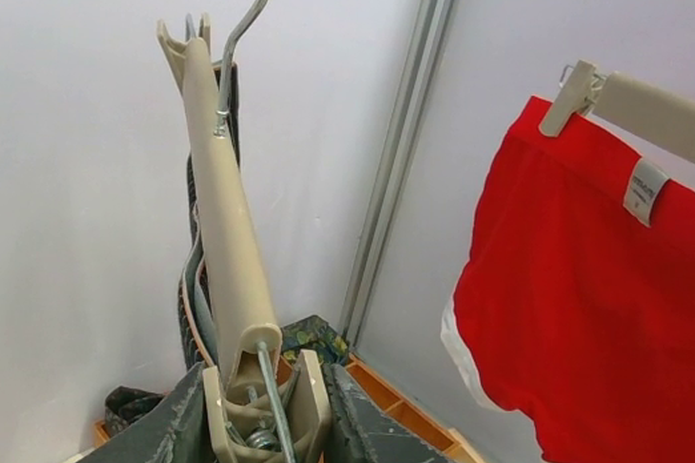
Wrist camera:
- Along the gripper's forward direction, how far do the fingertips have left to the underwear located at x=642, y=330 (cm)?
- 13.6 cm along the approach axis.
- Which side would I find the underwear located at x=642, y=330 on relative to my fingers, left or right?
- Right.
